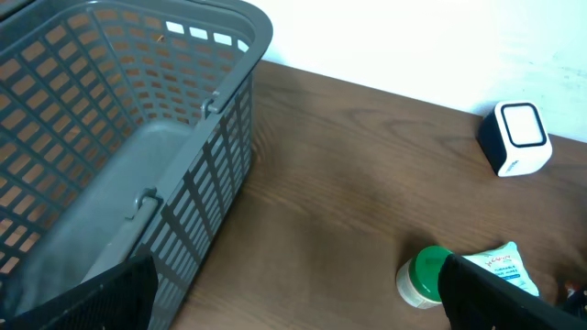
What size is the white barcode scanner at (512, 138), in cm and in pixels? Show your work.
Real span ≈ 14.1 cm
Edges: (499, 102), (526, 174)
Apparent span = √((526 − 499)² + (174 − 102)²) = 77 px
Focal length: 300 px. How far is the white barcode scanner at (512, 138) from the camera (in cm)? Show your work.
Depth = focal length × real span ÷ apparent span = 300 × 14.1 ÷ 77 = 54.9 cm
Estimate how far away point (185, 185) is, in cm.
27.0
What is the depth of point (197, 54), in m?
0.404
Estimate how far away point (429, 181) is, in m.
0.546
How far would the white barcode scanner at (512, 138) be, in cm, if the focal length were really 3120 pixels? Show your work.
Depth = focal length × real span ÷ apparent span = 3120 × 14.1 ÷ 77 = 571.3 cm
